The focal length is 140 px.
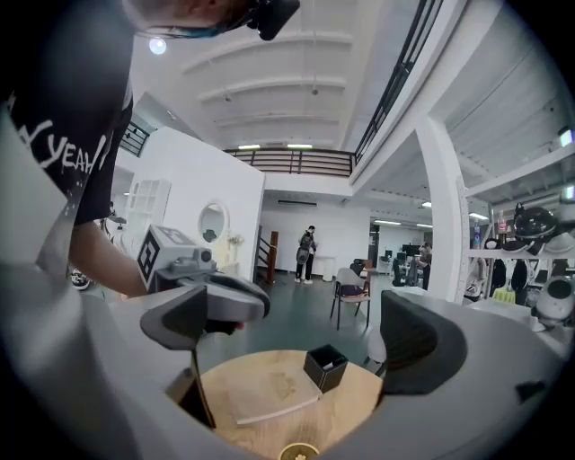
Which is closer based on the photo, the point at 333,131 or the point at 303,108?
the point at 303,108

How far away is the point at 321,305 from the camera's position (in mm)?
2334

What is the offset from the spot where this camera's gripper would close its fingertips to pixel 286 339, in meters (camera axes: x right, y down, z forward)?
(-0.019, 1.267, 1.244)

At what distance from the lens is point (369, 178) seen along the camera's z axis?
221.4 cm

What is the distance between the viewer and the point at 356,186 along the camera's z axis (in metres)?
2.92

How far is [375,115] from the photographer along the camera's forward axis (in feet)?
6.37

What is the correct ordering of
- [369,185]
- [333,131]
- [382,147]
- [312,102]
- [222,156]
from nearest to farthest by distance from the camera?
[382,147] → [222,156] → [369,185] → [312,102] → [333,131]

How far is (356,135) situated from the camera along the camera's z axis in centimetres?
465.3

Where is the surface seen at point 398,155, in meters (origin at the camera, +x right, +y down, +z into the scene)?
(1.479, -0.960, 1.427)

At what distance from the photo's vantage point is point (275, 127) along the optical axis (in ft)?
18.05

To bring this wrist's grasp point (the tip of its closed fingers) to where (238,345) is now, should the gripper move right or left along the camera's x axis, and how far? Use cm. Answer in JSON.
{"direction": "left", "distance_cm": 51.6}

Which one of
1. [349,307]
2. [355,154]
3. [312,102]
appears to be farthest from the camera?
[312,102]

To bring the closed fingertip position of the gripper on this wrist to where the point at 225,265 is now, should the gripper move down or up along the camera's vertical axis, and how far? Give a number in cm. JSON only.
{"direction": "down", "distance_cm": 41.3}

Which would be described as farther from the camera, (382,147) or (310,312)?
(310,312)

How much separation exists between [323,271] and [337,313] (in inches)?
84.88

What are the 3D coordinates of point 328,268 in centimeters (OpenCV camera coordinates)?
(126.7, 130.2, 415.5)

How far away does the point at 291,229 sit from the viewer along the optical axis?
181.20 inches

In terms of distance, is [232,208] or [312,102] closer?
[232,208]

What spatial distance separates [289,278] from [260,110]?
21.516ft

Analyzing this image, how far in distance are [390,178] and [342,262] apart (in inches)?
114.85

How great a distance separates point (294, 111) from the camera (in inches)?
178.63

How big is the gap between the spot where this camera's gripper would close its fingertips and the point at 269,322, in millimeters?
2042

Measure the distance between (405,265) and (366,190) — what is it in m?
3.58

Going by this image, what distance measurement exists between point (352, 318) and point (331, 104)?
632.0 centimetres

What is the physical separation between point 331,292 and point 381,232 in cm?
354.2

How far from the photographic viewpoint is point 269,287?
9.984 feet

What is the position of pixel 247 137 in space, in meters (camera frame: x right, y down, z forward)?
(-2.158, -4.767, 6.328)
